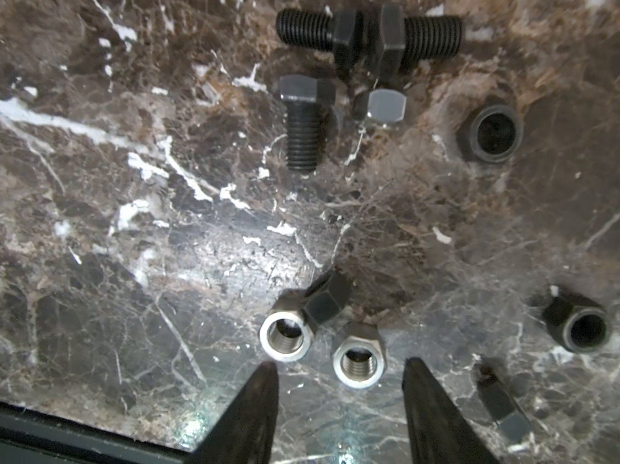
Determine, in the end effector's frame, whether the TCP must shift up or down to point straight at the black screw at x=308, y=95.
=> up
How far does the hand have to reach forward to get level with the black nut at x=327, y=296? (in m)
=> 0.023 m
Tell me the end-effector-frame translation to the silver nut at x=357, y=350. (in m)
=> right 0.007 m / down 0.026 m / forward 0.031 m
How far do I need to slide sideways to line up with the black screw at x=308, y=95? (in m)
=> left 0.013 m
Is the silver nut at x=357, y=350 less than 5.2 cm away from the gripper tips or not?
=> yes
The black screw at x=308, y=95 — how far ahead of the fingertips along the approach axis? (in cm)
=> 4.3 cm
